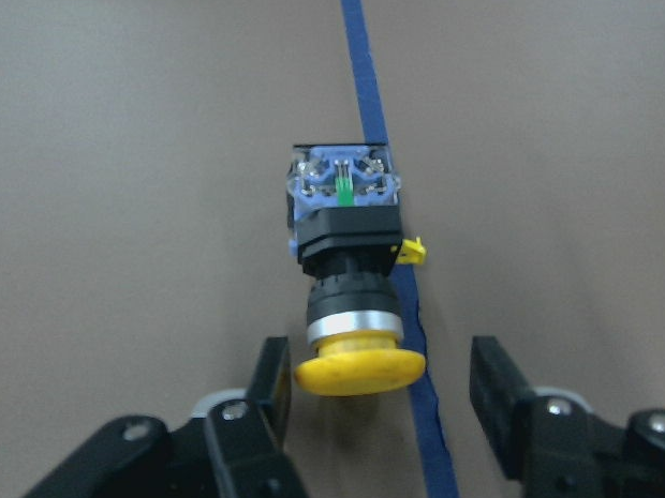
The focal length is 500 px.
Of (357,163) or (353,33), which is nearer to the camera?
(357,163)

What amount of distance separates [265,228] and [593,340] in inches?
4.93

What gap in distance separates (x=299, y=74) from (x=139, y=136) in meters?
0.070

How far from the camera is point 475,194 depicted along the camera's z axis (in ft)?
0.647

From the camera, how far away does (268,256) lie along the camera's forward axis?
18.1 centimetres

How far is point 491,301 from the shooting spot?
0.180 meters

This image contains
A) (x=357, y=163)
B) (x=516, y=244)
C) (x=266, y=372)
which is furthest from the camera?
(x=516, y=244)

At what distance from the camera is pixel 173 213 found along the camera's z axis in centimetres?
18.4

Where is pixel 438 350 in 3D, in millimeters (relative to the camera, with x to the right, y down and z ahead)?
(36, 35, 172)

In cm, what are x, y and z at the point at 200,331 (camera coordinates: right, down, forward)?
(-4.4, 2.7, 16.8)

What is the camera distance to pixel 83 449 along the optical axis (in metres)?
0.100

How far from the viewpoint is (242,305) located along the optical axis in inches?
6.81

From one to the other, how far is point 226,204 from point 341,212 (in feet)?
0.180

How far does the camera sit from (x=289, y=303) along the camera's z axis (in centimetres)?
17.5

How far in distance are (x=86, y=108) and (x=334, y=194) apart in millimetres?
112

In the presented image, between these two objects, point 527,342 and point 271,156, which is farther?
point 271,156

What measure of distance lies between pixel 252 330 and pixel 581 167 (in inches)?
5.88

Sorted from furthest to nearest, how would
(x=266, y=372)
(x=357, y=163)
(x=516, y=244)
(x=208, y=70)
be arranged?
(x=208, y=70)
(x=516, y=244)
(x=357, y=163)
(x=266, y=372)

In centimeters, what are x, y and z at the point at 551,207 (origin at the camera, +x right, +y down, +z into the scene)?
(8.8, -1.7, 19.8)

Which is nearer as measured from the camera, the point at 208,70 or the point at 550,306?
the point at 550,306

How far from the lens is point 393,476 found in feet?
0.510

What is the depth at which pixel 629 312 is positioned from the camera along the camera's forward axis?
18.3 centimetres

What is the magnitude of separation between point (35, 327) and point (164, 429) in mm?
84
